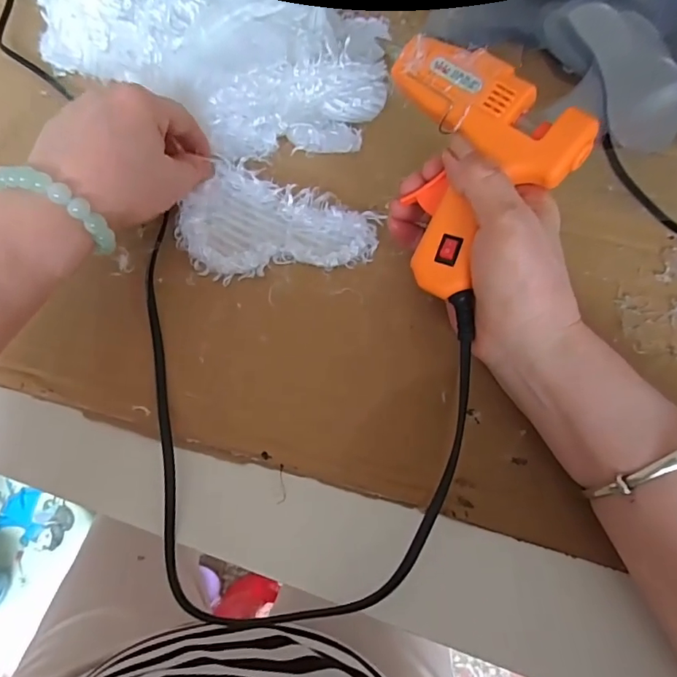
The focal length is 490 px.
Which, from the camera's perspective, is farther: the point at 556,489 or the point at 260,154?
the point at 260,154

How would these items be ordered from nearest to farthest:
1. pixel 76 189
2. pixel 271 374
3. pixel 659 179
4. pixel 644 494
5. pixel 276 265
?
pixel 644 494 < pixel 76 189 < pixel 271 374 < pixel 276 265 < pixel 659 179

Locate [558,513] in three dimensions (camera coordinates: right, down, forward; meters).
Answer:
(0.111, 0.088, 0.248)

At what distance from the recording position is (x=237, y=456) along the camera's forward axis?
0.865ft

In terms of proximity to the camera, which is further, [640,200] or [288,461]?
[640,200]

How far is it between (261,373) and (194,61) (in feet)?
0.72

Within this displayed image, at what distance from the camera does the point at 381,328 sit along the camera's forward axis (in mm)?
290

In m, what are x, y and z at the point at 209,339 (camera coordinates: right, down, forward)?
(-0.076, 0.001, 0.288)

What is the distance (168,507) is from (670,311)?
1.013 ft

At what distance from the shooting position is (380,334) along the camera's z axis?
0.29 meters

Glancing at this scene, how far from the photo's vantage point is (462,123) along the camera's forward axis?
255 millimetres

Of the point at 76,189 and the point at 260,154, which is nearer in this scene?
the point at 76,189

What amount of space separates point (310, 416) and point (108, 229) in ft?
0.46

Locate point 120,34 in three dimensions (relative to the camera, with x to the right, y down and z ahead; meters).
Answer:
(-0.142, -0.197, 0.319)

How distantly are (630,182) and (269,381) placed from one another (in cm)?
28.2

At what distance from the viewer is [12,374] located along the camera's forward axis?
279 millimetres

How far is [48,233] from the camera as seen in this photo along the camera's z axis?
22.9 centimetres

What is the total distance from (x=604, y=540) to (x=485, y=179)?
0.18 metres

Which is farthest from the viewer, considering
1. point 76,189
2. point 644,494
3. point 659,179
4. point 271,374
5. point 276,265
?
point 659,179

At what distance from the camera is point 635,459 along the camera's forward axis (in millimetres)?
209

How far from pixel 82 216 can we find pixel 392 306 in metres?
0.17

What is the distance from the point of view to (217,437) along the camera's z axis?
0.27m

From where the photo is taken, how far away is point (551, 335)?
0.746ft
